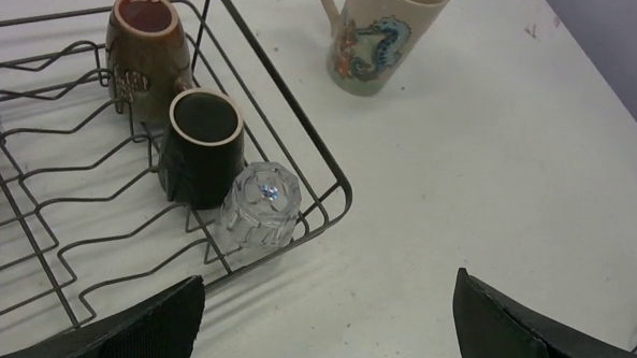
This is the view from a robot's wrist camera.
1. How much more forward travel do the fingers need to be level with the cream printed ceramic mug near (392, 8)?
That'd be 31.2 centimetres.
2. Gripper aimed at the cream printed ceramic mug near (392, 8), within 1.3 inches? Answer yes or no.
no
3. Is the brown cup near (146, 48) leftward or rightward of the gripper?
left
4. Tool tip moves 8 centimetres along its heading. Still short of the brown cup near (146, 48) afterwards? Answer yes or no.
yes
